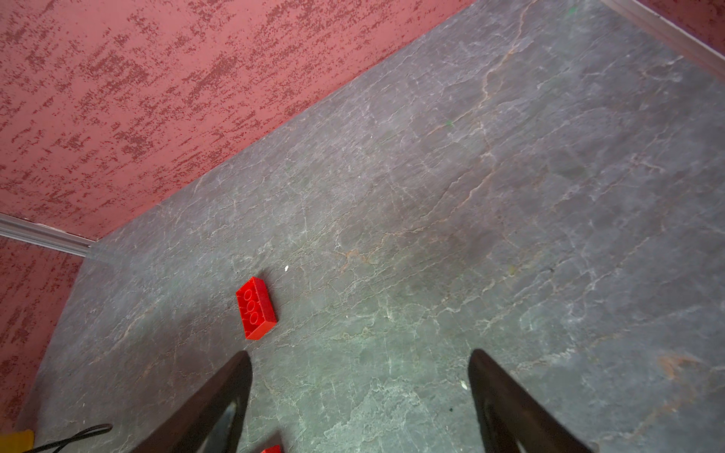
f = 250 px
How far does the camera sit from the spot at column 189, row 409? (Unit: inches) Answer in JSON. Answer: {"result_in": 2.7}
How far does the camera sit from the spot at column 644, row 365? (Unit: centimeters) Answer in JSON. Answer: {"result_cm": 16.6}
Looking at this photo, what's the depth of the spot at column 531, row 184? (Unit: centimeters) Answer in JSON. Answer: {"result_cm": 24.2}
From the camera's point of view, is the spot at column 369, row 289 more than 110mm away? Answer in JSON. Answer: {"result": true}
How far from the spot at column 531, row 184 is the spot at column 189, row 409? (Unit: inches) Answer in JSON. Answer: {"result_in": 11.2}
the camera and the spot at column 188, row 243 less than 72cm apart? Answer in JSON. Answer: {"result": true}
